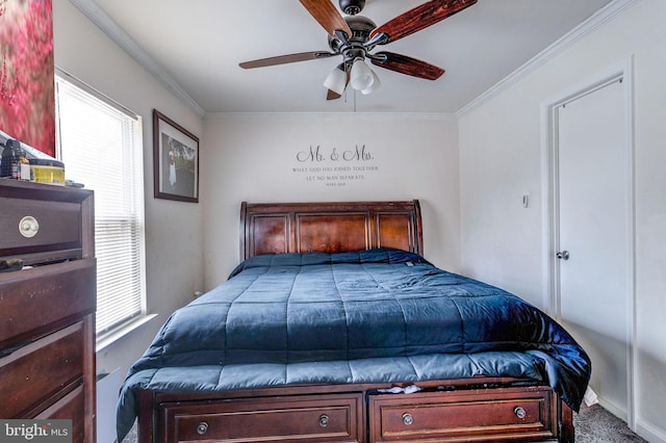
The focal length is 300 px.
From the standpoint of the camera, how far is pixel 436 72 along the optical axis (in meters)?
2.21

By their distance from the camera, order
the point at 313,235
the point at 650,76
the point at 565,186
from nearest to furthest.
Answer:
the point at 650,76, the point at 565,186, the point at 313,235

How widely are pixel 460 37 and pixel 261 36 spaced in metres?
1.45

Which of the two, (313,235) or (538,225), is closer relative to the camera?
(538,225)

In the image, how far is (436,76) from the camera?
2279 mm

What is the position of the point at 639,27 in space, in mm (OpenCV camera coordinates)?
(1796, -1137, 1761)

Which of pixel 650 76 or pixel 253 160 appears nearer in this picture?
pixel 650 76

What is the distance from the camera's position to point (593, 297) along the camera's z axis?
213 cm

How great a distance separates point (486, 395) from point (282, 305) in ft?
3.78

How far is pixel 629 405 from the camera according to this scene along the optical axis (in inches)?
71.6

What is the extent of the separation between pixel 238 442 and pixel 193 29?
250cm

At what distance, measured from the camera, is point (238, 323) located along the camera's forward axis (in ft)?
5.18

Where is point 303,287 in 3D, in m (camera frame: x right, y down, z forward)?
(-0.21, 0.47, 2.14)

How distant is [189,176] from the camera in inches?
127

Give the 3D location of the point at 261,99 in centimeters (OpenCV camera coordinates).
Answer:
(-77, -133, 326)

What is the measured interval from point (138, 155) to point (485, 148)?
337cm

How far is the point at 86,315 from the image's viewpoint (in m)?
0.95

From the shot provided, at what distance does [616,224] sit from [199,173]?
3841 mm

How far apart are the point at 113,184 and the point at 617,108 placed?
3.39 metres

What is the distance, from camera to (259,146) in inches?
146

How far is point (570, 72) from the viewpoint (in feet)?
7.32

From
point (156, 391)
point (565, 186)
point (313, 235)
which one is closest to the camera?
point (156, 391)

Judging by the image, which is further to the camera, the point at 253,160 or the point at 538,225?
the point at 253,160
